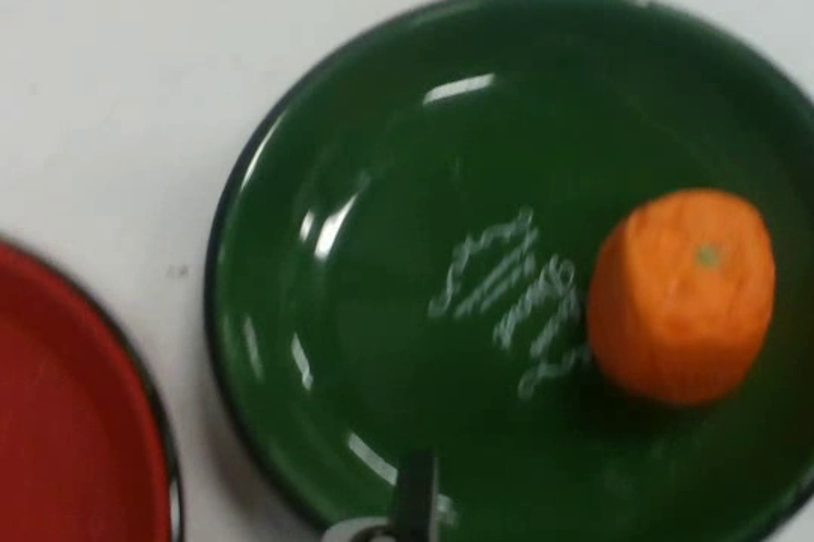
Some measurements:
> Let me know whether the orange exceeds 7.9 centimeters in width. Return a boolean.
False
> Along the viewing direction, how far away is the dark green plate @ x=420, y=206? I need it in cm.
Its depth is about 33 centimeters.
